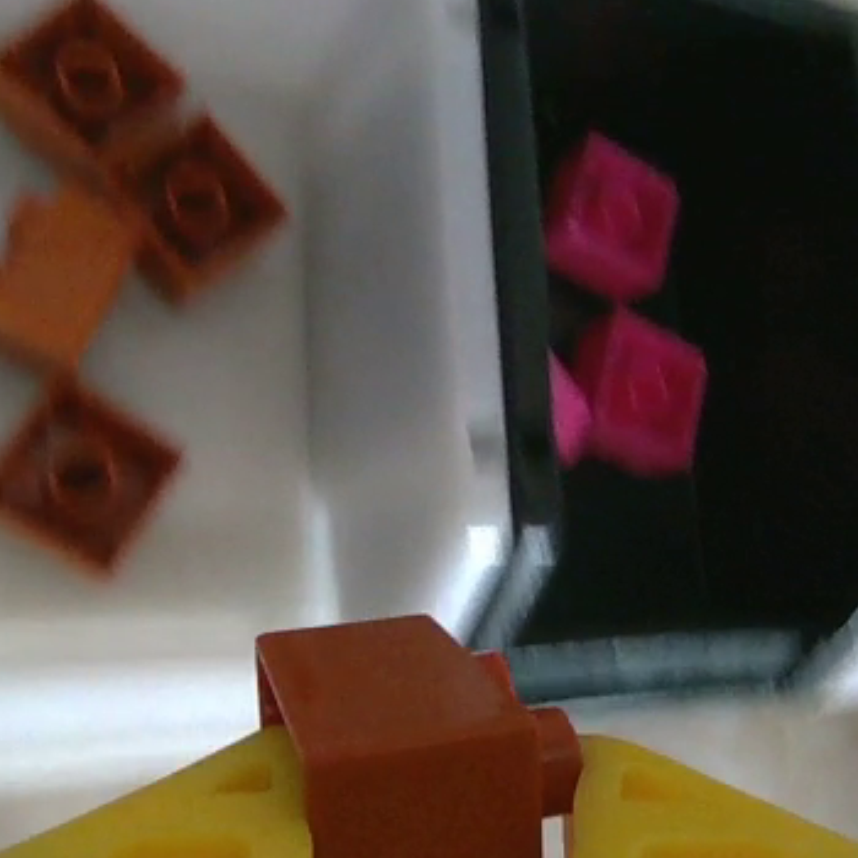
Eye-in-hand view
Please tell me how long the orange lego seen at [40, 302] is. Use a full sentence.
A ruler laid along the orange lego seen at [40, 302] would read about 0.037 m.

Looking at the picture, what's the actual width of the pink brick seen at [611, 204]? Use a full sentence.
In reality, the pink brick seen at [611, 204] is 0.036 m wide.

Which is closest to the camera between the pink brick seen at [611, 204] and the orange lego seen at [40, 302]? Use a full sentence.
Of the pink brick seen at [611, 204] and the orange lego seen at [40, 302], the lower depth value goes to the orange lego.

Estimate the orange lego seen at [40, 302]'s real width, not how big it looks in the image. Use a full sentence.
The breadth of the orange lego seen at [40, 302] is about 0.022 m.

How far do you reckon the pink brick seen at [611, 204] is from the orange lego seen at [40, 302]? Use a full sentence.
From the pink brick seen at [611, 204] to the orange lego seen at [40, 302] it is 0.157 m.

